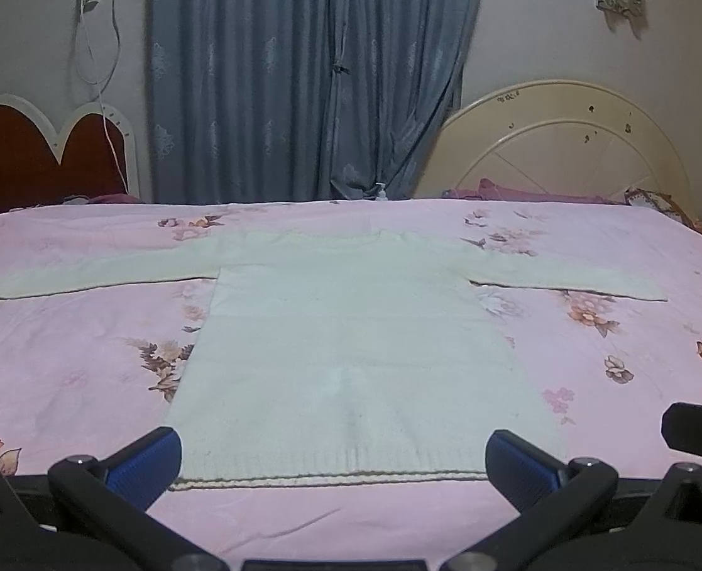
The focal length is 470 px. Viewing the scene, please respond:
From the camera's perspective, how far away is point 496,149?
206.1 cm

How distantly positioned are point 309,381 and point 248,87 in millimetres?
1690

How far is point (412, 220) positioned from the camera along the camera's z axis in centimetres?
92.4

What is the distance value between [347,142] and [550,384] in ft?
5.54

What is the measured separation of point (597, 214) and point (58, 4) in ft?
7.38

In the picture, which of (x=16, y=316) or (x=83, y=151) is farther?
(x=83, y=151)

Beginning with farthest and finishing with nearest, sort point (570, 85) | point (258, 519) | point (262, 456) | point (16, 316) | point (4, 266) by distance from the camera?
point (570, 85) > point (4, 266) > point (16, 316) > point (262, 456) > point (258, 519)

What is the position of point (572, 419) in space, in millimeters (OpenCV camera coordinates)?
(218, 127, 408)

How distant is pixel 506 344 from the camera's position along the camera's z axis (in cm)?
52.0

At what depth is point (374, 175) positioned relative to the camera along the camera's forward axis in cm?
205.1

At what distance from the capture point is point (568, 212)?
105.1 centimetres

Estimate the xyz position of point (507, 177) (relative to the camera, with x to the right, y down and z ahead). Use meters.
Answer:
(0.749, -0.524, 2.121)

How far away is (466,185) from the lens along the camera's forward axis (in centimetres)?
212.0

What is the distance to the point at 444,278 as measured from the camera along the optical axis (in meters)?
0.68

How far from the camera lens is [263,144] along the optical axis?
191.2 centimetres

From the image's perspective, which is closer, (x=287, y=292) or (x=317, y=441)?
(x=317, y=441)

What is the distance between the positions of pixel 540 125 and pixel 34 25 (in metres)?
2.42

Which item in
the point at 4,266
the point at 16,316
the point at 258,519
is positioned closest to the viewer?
the point at 258,519

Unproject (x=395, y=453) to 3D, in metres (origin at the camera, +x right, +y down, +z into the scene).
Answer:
(0.037, 0.134, 0.358)

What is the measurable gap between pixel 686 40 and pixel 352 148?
82.47 inches

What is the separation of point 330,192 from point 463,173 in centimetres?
62.4

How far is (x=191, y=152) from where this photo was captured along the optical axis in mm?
1858

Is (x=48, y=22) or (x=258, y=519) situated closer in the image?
(x=258, y=519)
